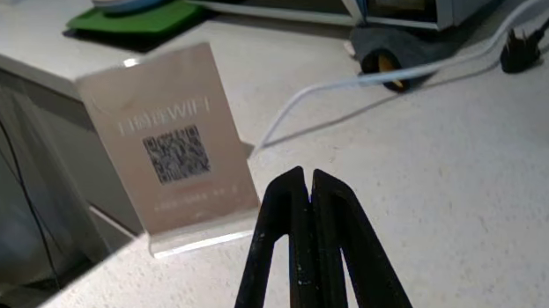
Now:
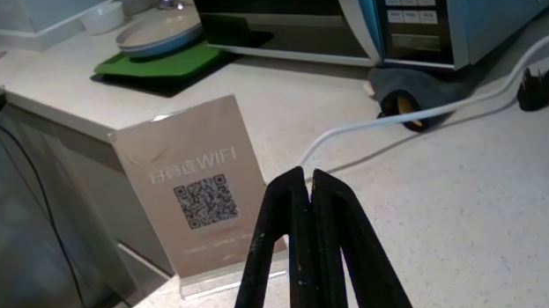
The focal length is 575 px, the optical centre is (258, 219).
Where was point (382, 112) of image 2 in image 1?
[362, 71]
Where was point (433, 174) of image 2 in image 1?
[412, 135]
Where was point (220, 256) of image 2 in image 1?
[191, 213]
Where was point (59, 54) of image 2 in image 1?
[30, 8]
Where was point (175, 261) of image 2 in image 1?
[145, 218]
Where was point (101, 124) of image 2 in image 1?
[72, 81]
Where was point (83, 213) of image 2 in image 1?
[54, 175]
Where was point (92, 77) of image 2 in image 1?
[65, 32]
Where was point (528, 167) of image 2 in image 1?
[509, 129]
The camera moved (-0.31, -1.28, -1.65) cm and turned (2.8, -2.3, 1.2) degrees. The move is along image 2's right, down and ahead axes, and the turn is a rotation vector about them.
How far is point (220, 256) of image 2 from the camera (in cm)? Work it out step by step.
In image 1: (191, 213)
Lens distortion: small
Without the rotation = (191, 213) rotated by (-2.8, 2.3, -1.2) degrees = (214, 242)
Disparity in y = 242 − 256 = -14 px
Pixels from centre = 242 − 219 = 23 px
Depth = (focal length × move down − pixels from centre × move ahead) / disparity = (575 × (-1.28) − 23 × (-1.65)) / (-14) = (-736 − (-37.95)) / (-14) = -698.05 / (-14) = 49.9 cm
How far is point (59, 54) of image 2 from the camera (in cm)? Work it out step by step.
In image 1: (30, 8)
Lens distortion: small
Without the rotation = (30, 8) rotated by (-2.8, 2.3, -1.2) degrees = (56, 47)
Disparity in y = 47 − 54 = -7 px, too small to triangulate
Estimated depth ≈ 137.2 cm
